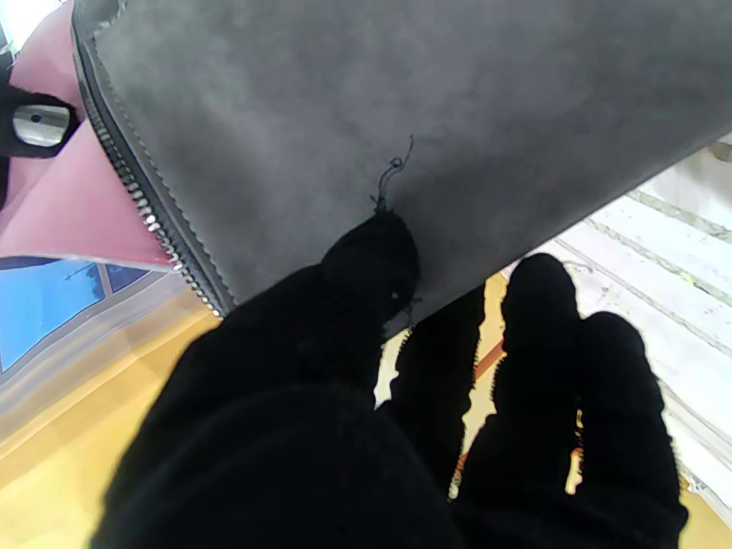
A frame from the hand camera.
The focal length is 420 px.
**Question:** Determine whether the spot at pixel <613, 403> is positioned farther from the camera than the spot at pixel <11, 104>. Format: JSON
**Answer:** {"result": false}

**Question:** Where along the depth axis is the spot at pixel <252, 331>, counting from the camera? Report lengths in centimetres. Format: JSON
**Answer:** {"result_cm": 7.4}

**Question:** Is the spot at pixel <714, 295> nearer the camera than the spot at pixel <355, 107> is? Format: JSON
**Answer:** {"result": false}

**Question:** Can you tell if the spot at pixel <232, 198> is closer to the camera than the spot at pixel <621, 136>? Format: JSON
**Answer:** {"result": false}

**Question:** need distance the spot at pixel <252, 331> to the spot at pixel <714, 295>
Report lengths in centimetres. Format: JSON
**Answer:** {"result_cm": 24.9}

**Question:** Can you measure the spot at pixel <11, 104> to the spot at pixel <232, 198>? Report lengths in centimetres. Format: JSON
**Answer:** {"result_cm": 7.6}

